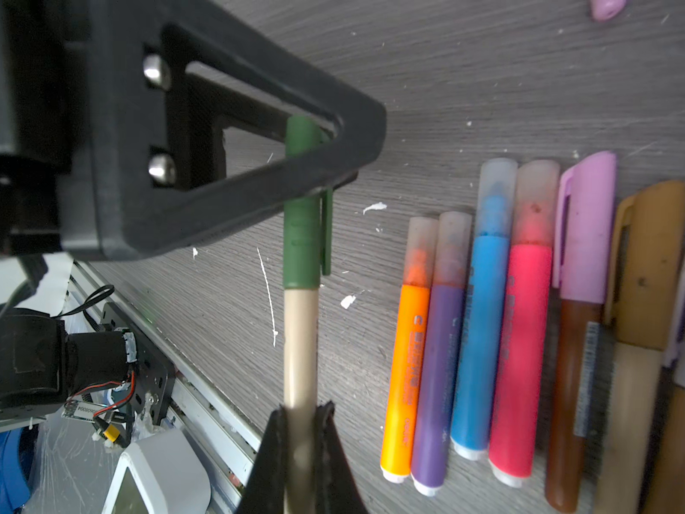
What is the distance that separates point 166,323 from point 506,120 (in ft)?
1.147

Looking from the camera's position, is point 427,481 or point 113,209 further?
point 427,481

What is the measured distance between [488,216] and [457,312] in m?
0.047

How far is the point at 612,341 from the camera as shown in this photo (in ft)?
0.436

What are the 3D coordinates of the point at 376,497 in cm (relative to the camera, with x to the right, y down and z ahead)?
(1.8, 13.1, 17.0)

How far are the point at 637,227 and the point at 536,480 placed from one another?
0.348ft

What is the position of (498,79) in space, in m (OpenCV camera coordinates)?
(0.081, -0.088, 0.167)

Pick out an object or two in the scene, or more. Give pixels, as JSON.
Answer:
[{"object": "tan pen", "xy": [301, 339]}, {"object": "dark green cap", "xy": [302, 231]}]

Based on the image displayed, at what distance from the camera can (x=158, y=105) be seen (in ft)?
0.207

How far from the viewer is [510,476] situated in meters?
0.131

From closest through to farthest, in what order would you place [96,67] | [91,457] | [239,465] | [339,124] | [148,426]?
[96,67] < [339,124] < [239,465] < [148,426] < [91,457]

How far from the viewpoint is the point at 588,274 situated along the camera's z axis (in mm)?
130

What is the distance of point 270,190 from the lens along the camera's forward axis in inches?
2.96

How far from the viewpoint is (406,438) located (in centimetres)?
15.5

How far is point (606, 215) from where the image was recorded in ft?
0.430

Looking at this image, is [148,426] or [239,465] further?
[148,426]

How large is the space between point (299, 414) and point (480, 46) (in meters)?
0.199

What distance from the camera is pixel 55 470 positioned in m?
0.422
